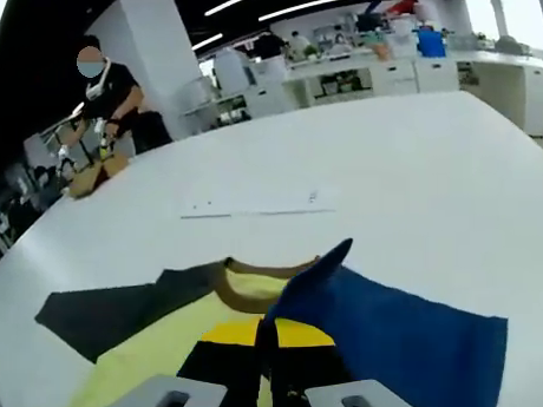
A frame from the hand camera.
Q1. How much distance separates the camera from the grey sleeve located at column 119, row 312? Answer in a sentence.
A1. From the look of it, the grey sleeve located at column 119, row 312 is 27.9 cm from the camera.

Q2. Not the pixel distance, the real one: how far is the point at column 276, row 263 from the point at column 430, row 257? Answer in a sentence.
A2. The Euclidean distance from the point at column 276, row 263 to the point at column 430, row 257 measures 17.0 cm.

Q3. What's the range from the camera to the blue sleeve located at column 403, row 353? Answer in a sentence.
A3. The blue sleeve located at column 403, row 353 is at a depth of 14.8 cm.

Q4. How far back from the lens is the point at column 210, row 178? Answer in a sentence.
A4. In camera coordinates, the point at column 210, row 178 has a depth of 56.0 cm.

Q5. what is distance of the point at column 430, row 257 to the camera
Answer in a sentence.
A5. The camera sees the point at column 430, row 257 at a depth of 21.0 cm.

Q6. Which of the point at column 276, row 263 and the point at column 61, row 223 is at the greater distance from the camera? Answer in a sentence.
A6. Of the point at column 276, row 263 and the point at column 61, row 223, the camera is farther from the point at column 61, row 223.

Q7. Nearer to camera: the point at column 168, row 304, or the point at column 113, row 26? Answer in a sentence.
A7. Comparing how far the point at column 168, row 304 and the point at column 113, row 26 are from the camera, the nearer is the point at column 168, row 304.

